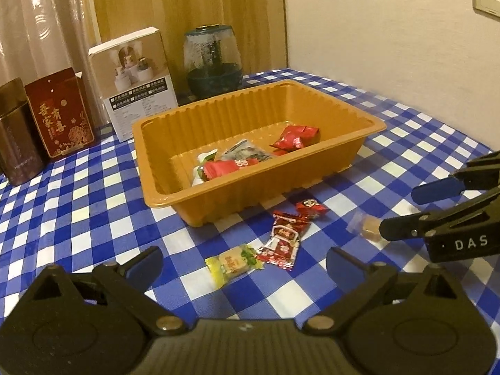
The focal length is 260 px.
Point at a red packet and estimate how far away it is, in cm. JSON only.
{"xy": [56, 97], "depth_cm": 35.6}
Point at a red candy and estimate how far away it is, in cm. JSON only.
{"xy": [310, 208], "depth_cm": 22.9}
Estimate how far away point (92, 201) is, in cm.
30.9
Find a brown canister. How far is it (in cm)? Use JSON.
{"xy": [29, 158], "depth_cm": 36.1}
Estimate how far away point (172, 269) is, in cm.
22.1
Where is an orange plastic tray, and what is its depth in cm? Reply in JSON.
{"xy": [170, 141], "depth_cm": 36.5}
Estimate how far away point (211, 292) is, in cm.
20.1
